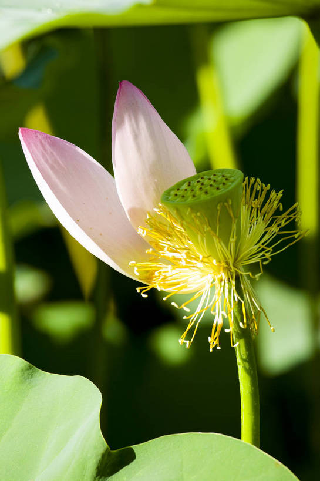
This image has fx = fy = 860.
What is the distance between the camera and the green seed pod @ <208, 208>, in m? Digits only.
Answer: 0.365
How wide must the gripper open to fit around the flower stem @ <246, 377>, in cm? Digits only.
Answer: 0.8
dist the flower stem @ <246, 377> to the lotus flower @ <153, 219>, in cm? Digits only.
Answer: 8.1
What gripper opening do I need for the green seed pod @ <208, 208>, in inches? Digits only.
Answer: 1.5
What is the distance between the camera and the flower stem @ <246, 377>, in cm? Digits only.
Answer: 36.7
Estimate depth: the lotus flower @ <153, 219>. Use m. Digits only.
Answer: 0.385
